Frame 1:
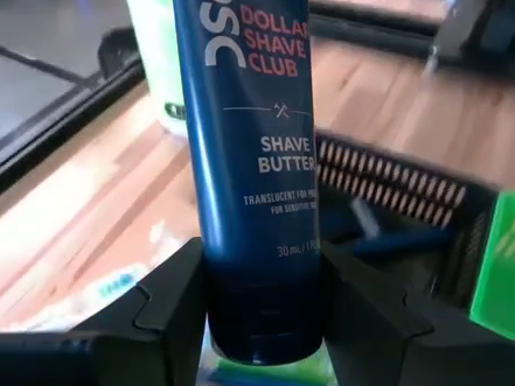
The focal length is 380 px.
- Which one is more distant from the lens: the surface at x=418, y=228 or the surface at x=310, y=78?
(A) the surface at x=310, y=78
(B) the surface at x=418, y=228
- (B)
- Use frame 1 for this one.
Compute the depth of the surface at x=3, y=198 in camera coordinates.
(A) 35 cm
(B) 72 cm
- (A)
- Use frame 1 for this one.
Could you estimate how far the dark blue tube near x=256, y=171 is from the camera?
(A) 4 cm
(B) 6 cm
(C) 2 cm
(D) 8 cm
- (D)
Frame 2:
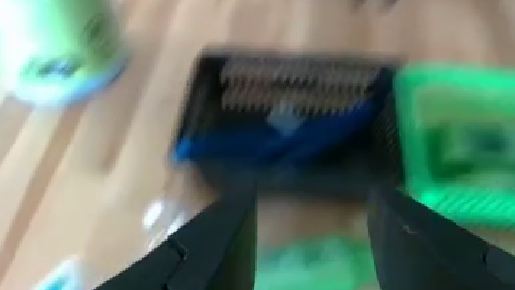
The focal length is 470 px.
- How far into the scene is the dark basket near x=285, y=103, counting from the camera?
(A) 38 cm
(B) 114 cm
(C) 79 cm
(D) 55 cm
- (A)
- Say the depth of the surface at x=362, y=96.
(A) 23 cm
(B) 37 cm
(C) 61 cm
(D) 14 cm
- (B)
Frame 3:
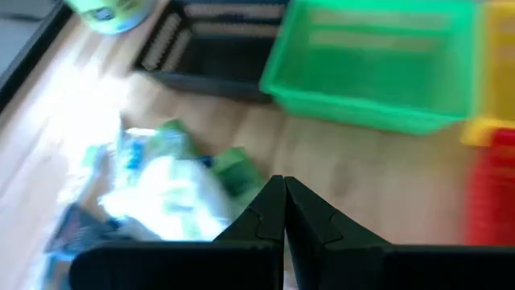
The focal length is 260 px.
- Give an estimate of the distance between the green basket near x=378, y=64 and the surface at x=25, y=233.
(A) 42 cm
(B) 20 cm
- (A)
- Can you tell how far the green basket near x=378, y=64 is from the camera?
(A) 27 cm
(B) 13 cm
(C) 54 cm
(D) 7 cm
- (A)
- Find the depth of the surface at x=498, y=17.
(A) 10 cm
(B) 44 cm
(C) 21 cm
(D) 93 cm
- (C)
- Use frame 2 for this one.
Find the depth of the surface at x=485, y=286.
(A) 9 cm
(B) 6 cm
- (B)
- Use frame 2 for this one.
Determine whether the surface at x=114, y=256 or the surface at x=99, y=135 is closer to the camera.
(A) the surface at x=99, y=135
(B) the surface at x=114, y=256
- (B)
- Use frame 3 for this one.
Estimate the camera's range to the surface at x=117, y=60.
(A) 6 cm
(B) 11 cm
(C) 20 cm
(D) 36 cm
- (D)
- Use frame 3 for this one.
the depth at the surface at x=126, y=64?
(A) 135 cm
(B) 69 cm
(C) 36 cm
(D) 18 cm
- (C)
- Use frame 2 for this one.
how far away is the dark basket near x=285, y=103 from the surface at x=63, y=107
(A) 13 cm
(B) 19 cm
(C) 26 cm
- (B)
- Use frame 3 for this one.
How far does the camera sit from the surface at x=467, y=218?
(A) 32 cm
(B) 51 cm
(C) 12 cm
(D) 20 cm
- (D)
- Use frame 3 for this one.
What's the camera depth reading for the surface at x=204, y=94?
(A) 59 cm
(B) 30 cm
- (B)
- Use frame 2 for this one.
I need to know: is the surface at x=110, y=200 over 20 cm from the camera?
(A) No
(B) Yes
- (B)
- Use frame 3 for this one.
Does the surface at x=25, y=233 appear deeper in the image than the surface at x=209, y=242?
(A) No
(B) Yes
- (B)
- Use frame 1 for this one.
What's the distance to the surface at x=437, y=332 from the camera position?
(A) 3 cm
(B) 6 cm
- (B)
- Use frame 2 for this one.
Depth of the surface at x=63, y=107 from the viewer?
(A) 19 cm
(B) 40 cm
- (B)
